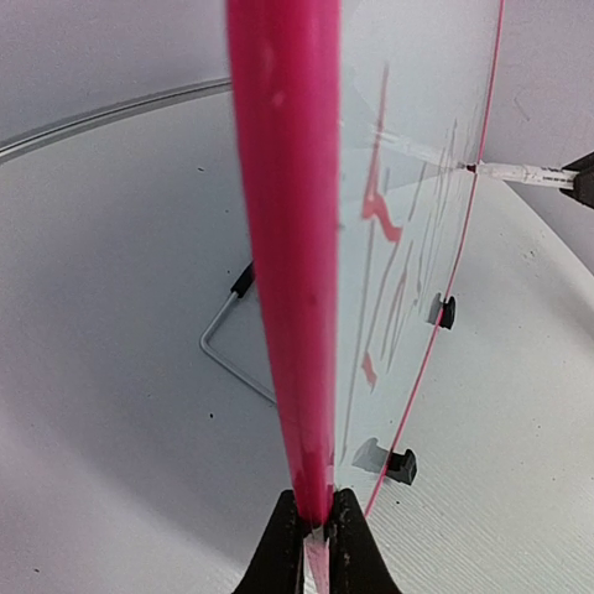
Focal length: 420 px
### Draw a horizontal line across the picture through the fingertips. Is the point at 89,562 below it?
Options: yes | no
yes

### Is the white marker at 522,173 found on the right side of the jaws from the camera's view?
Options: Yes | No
Yes

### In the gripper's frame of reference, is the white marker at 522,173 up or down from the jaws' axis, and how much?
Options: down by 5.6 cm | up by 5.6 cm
up by 5.6 cm

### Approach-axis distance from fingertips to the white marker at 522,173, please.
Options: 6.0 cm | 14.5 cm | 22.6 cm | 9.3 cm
14.5 cm

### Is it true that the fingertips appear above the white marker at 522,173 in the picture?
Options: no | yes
no

